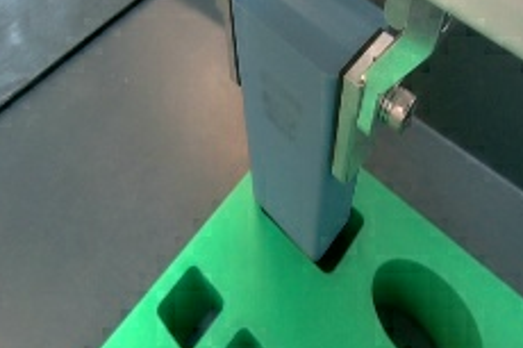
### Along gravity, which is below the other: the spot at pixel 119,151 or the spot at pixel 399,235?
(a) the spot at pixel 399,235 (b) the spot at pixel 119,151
b

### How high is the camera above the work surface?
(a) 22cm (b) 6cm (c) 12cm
a

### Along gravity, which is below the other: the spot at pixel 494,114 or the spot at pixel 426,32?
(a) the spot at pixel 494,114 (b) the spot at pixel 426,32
a

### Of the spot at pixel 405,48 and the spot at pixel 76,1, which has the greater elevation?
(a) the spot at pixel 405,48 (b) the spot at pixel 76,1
a

